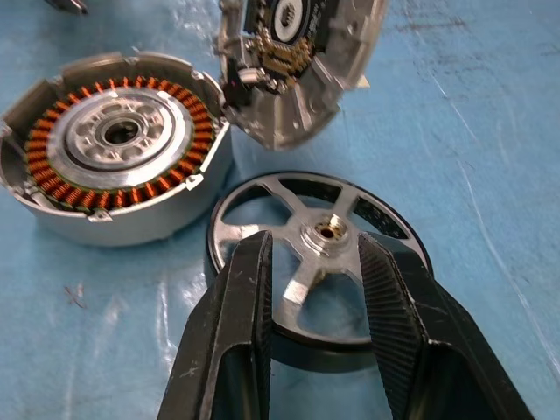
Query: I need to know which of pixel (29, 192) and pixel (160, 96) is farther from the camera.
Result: pixel (160, 96)
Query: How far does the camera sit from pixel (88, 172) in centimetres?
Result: 14
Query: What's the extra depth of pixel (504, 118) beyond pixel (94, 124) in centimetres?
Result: 6
